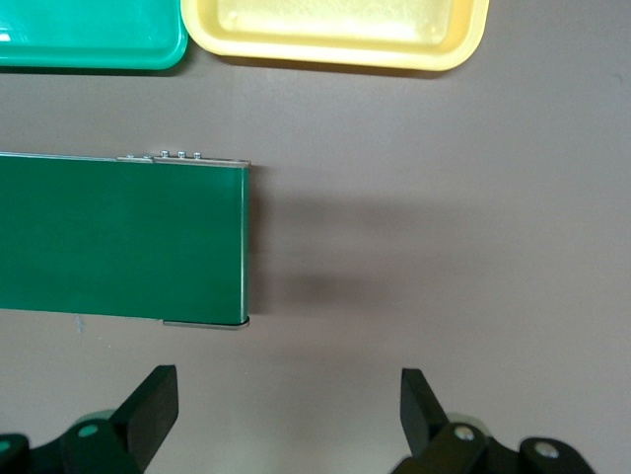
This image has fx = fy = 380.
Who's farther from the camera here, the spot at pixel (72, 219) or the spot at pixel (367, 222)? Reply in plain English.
That's the spot at pixel (367, 222).

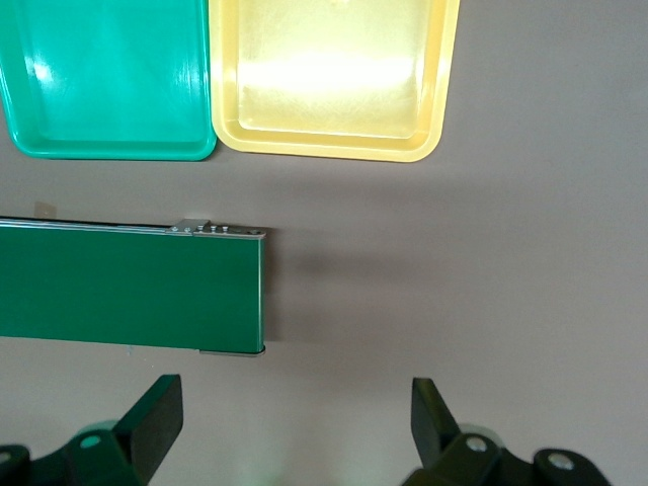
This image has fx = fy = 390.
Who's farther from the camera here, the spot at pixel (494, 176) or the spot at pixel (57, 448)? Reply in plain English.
That's the spot at pixel (57, 448).

